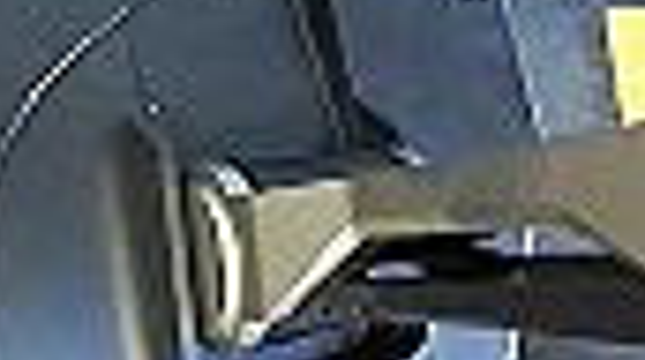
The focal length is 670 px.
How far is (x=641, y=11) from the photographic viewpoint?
4.452ft

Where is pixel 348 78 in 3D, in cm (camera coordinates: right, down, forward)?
(2.3, -9.3, 62.8)

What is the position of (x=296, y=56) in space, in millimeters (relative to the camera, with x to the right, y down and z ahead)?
(-26, -118, 645)

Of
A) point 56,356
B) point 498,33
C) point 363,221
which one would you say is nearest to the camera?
point 363,221

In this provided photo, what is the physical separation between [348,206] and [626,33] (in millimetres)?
1155

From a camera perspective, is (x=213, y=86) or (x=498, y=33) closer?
(x=213, y=86)

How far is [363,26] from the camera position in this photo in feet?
2.141

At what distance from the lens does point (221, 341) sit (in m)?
0.431

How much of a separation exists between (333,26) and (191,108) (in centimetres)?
15.9

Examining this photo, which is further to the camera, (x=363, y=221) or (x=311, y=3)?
(x=311, y=3)

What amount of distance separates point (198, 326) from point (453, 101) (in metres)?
0.376

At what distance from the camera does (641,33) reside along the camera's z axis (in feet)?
4.416

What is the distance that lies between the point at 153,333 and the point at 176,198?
9.5 cm

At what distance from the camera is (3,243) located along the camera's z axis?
1.405 feet

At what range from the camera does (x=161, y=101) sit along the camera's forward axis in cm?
56.0

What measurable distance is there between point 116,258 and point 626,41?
1.154 metres

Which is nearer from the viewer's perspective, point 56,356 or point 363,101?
point 56,356

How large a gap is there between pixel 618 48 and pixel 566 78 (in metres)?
0.162

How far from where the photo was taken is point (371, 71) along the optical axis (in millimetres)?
646

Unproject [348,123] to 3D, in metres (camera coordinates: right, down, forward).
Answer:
(0.023, -0.052, 0.630)

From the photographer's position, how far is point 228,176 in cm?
42.9

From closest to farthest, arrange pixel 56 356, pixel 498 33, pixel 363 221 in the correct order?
pixel 363 221 < pixel 56 356 < pixel 498 33

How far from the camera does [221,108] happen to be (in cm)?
59.0
